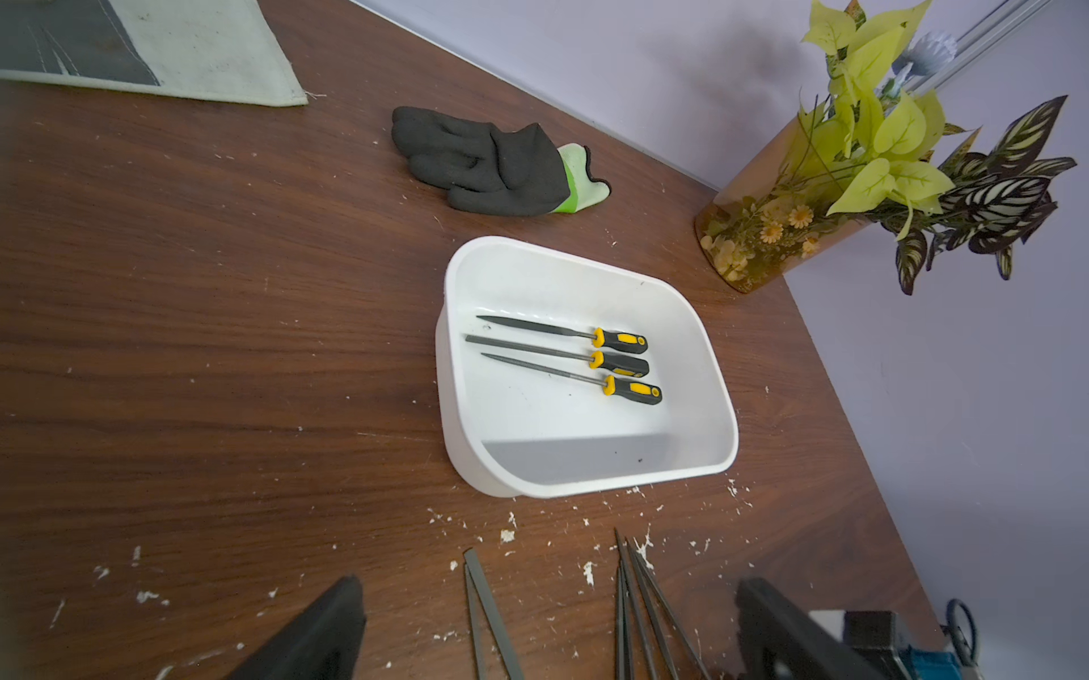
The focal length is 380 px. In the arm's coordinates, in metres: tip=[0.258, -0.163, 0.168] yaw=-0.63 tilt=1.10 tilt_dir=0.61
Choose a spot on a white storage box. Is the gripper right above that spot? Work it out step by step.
White storage box: pixel (539, 435)
Spot straight below the gripper: (395, 599)
Error right in the image ~ 0.085 m
Error up in the image ~ 0.103 m
Image right, in the arm's axes = (cos(yaw), sin(yaw)) = (cos(-0.63), sin(-0.63)) = (0.808, -0.589)
Image up, in the arm's axes = (-sin(yaw), cos(yaw)) = (0.589, 0.808)
Move = error right * image right + error up * image up = 0.085 * (0.808, -0.589) + 0.103 * (0.589, 0.808) = (0.129, 0.033) m
New position = tip + move = (0.258, -0.163) + (0.129, 0.033) = (0.387, -0.130) m
Length of the move = sqrt(0.129**2 + 0.033**2) = 0.133 m
Lined up (within 0.02 m)? 0.133 >= 0.02, so no
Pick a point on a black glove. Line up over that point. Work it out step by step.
Black glove: pixel (505, 173)
Spot straight below the gripper: (395, 599)
Error right in the image ~ 0.030 m
Error up in the image ~ 0.331 m
Image right, in the arm's axes = (cos(yaw), sin(yaw)) = (cos(-0.63), sin(-0.63)) = (0.808, -0.589)
Image up, in the arm's axes = (-sin(yaw), cos(yaw)) = (0.589, 0.808)
Move = error right * image right + error up * image up = 0.030 * (0.808, -0.589) + 0.331 * (0.589, 0.808) = (0.219, 0.250) m
New position = tip + move = (0.258, -0.163) + (0.219, 0.250) = (0.477, 0.087) m
Length of the move = sqrt(0.219**2 + 0.250**2) = 0.332 m
Lined up before the move (within 0.02 m)? 0.332 >= 0.02, so no
